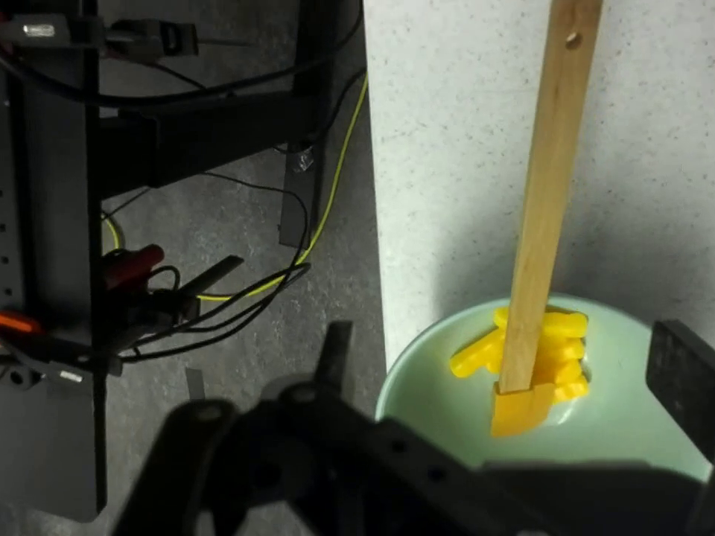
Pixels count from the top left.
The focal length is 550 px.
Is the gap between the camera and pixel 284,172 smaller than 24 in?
No
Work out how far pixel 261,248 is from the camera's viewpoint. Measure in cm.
About 124.9 cm
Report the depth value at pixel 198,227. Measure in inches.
About 50.1 in
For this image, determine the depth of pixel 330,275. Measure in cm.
About 127.4 cm
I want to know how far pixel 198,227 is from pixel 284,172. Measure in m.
About 0.257 m
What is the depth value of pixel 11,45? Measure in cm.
About 33.5 cm
